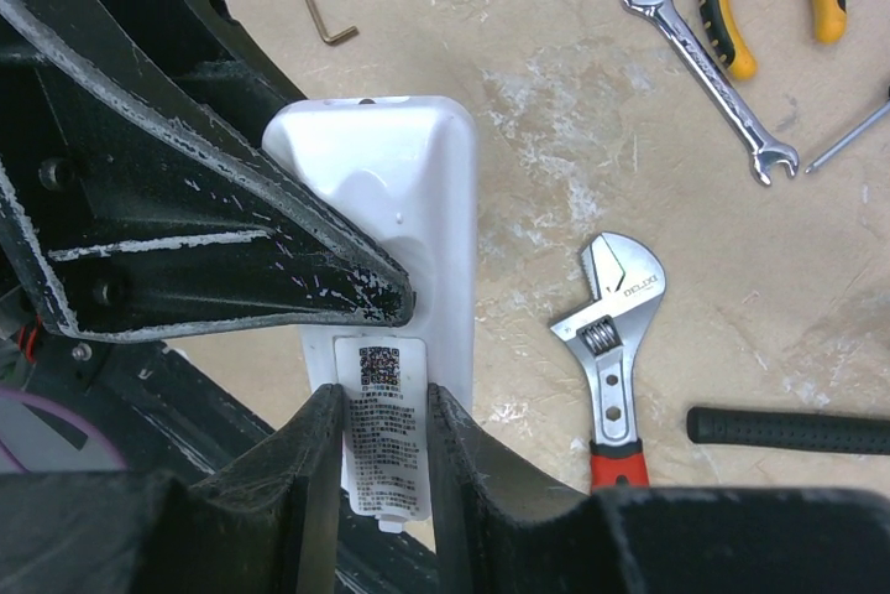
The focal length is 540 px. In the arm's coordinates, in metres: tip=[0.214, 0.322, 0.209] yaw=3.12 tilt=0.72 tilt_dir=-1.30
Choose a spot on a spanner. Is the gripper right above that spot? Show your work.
Spanner: at (771, 151)
Going straight down, the gripper lands at: (387, 399)
Gap right in the image: about 0.157 m
Gap up in the image: about 0.087 m
Image right, in the arm's axes = (cos(yaw), sin(yaw)) = (cos(3.12), sin(3.12)) = (-1.000, 0.022)
Image up, in the arm's axes = (-sin(yaw), cos(yaw)) = (-0.022, -1.000)
Move = gap right * image right + gap up * image up = 0.157 * (-1.000, 0.022) + 0.087 * (-0.022, -1.000) = (-0.159, -0.084) m
New position = tip + move = (0.214, 0.322) + (-0.159, -0.084) = (0.055, 0.238) m
Distance to move = sqrt((-0.159)^2 + (-0.084)^2) = 0.180 m
Lined up (within 0.02 m)? 0.180 >= 0.02, so no
